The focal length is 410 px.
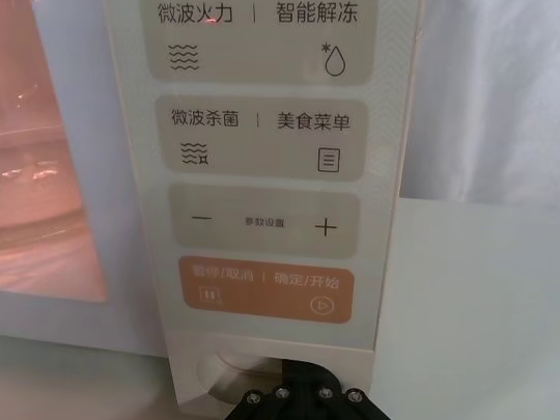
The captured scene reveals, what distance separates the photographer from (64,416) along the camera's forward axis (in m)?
0.19

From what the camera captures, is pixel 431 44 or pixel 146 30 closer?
pixel 146 30

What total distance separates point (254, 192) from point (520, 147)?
422 mm

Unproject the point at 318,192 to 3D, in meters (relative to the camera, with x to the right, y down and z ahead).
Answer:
(0.011, -0.005, 0.118)

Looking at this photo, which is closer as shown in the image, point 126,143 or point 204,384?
point 126,143

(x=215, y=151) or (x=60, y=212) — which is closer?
(x=215, y=151)

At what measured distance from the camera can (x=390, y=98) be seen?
103mm

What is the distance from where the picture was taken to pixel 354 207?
4.70 inches

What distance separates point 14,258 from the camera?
227 mm

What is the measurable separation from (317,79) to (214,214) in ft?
0.17

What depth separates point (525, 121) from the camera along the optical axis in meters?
0.43

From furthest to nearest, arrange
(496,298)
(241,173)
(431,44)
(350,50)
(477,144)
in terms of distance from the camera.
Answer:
(477,144)
(431,44)
(496,298)
(241,173)
(350,50)

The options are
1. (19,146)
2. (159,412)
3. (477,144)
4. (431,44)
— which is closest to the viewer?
(159,412)

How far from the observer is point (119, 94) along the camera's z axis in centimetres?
11.4

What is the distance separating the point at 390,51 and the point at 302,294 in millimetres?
79

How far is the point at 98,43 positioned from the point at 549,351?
0.26 meters

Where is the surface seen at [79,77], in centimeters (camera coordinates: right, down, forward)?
(-5.7, -3.8, 11.5)

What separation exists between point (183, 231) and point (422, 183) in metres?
0.40

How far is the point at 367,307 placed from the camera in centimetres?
13.7

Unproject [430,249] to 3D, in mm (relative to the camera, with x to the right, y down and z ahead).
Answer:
(117, 30, 315)

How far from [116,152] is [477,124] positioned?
1.363 ft

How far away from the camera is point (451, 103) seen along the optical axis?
434 millimetres

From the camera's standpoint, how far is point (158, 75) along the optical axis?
110 mm
